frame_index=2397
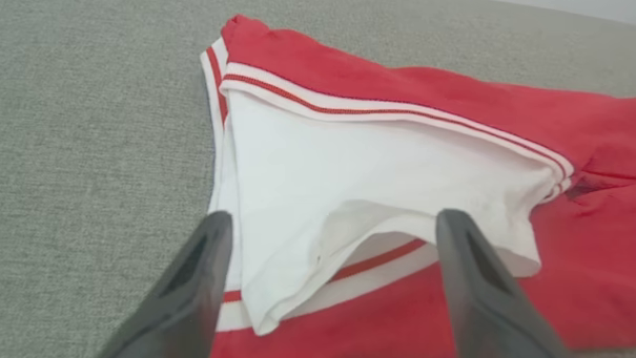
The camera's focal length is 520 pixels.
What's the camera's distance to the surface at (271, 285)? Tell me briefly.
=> 0.17 m or so.
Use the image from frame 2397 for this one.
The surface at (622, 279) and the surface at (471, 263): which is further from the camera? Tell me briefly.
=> It's the surface at (622, 279).
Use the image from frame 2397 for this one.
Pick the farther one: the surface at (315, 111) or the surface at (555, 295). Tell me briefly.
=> It would be the surface at (315, 111).
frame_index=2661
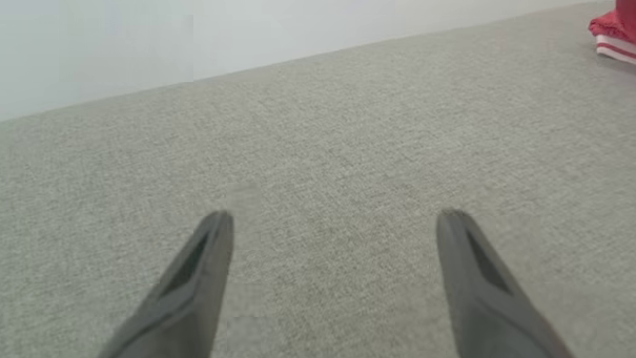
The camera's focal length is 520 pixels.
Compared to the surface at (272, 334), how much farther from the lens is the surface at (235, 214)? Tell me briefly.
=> That's about 0.05 m.
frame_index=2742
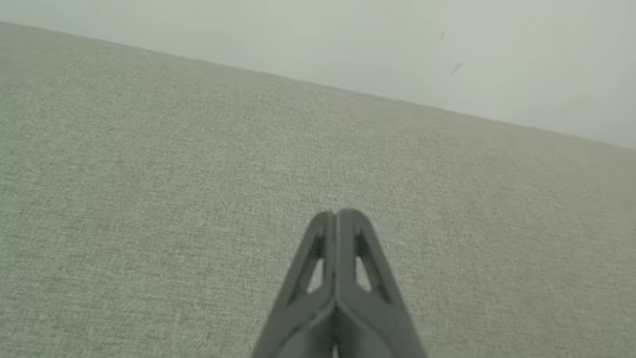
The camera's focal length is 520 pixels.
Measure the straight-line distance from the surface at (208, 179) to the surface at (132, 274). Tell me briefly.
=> Approximately 0.08 m.
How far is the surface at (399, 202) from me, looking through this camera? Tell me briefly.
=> About 0.32 m.
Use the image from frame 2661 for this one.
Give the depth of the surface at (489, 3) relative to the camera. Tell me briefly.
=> It's about 0.63 m away.
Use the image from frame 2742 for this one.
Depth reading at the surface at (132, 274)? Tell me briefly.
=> I'd estimate 0.23 m.
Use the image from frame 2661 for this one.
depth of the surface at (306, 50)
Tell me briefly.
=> Maybe 0.55 m.
